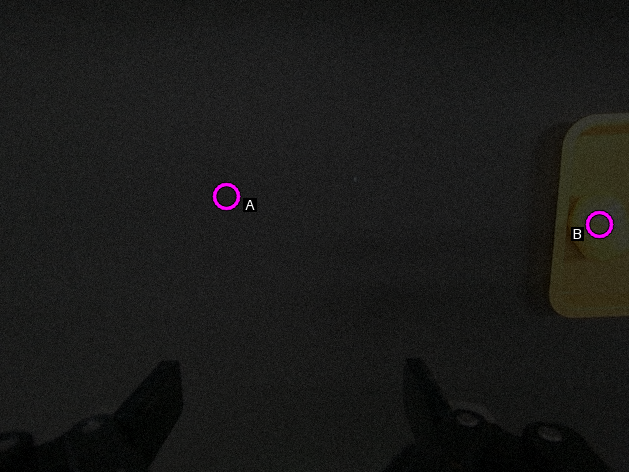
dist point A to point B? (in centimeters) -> 47.2 centimeters
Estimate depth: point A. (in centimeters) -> 51.3 centimeters
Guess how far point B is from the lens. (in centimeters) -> 46.2 centimeters
